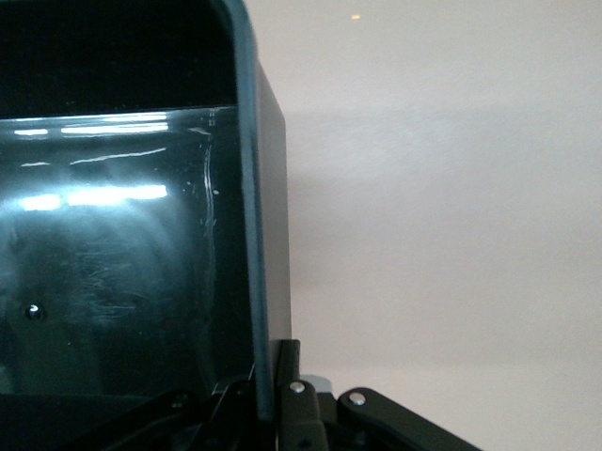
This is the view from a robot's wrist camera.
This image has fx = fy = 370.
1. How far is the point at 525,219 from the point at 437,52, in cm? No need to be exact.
~18 cm
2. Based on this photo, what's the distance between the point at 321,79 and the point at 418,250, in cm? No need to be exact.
~19 cm
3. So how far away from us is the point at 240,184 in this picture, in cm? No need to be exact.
~20 cm
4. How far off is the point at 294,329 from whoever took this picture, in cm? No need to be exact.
~36 cm
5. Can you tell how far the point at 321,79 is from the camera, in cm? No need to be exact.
~34 cm
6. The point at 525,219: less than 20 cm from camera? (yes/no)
no
